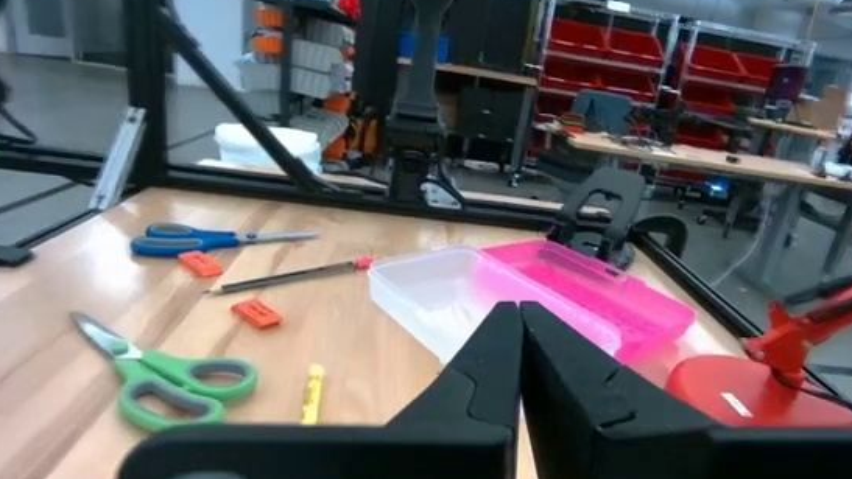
After a left-right flip of the image, is the yellow marker at column 316, row 372 to the right or left of the green-handled scissors at column 158, row 374?
left
Should a hand pushing the green-handled scissors at column 158, row 374 toward the gripper rest on its right side, camera's view?
no
Would the yellow marker at column 316, row 372 survive a crop that discards everything to the right of the gripper?
yes
